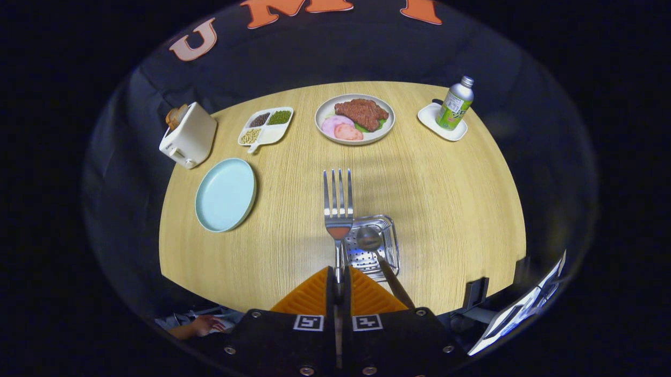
Give a pixel on the silver metal fork, and its distance along the optical axis in centimeters.
=> (339,222), 15 cm
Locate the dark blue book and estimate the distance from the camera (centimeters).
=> I'd need a view that shows the dark blue book, and this one doesn't.
Please compute the straight-line distance between the spot at pixel (467,278) and the spot at pixel (322,255). A rough figure will do.
=> About 31 cm.
